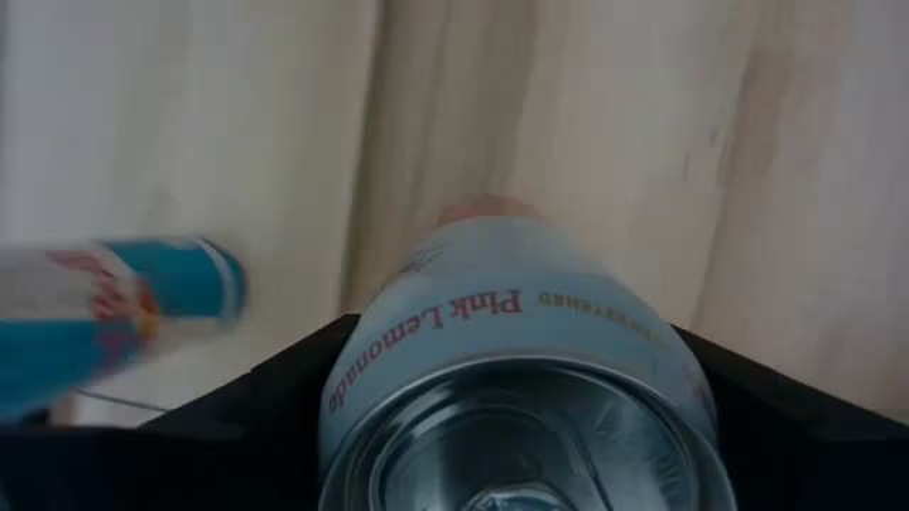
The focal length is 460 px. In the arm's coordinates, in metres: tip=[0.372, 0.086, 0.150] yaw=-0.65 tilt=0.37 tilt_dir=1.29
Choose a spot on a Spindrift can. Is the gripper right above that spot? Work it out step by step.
Spindrift can: at (519, 402)
Going straight down, the gripper lands at: (500, 340)
Error right in the picture ≈ 0.005 m
Error up in the picture ≈ 0.001 m
Picture right, in the arm's axes = (cos(yaw), sin(yaw)) = (cos(-0.65), sin(-0.65)) = (0.796, -0.605)
Picture up, in the arm's axes = (-sin(yaw), cos(yaw)) = (0.605, 0.796)
Move = error right · picture right + error up · picture up = 0.005 · (0.796, -0.605) + 0.001 · (0.605, 0.796) = (0.005, -0.002) m
Target = tip + move = (0.372, 0.086) + (0.005, -0.002) = (0.377, 0.084) m
Length of the move = √(0.005² + (-0.002)²) = 0.005 m
Lined up (within 0.02 m)? 0.005 < 0.02, so yes
